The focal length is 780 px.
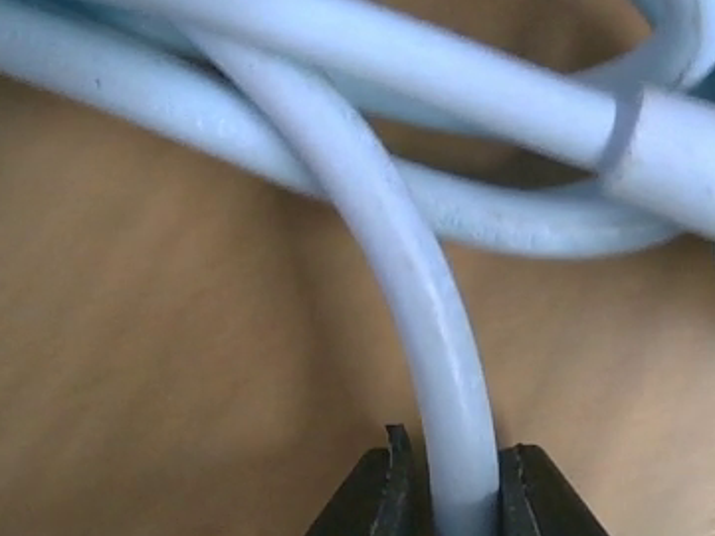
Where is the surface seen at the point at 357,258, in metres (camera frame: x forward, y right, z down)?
(0.096, 0.000, -0.001)

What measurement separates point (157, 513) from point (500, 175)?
58 mm

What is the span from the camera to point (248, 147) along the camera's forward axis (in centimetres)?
7.7

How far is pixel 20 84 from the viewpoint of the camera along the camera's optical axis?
0.095 meters

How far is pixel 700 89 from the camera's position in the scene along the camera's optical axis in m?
0.082

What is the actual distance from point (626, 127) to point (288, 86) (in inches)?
1.21

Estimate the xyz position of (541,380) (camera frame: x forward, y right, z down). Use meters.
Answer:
(0.096, 0.023, 0.014)

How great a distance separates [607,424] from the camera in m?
0.096

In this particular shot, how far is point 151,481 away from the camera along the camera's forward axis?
0.324 ft

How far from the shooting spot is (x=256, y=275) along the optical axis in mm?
96

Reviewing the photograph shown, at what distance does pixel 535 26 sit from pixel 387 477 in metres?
0.056

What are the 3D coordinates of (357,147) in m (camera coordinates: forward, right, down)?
(0.072, 0.000, -0.011)

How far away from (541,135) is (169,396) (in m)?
0.056

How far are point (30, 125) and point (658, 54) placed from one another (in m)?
0.072

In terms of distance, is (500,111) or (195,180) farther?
(195,180)

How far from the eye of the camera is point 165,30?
3.13 inches

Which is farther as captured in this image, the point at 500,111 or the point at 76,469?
the point at 76,469

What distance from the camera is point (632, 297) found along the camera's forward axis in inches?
3.74

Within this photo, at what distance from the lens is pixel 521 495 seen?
78 millimetres

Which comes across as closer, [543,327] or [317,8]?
[317,8]

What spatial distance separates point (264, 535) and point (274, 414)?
0.015m
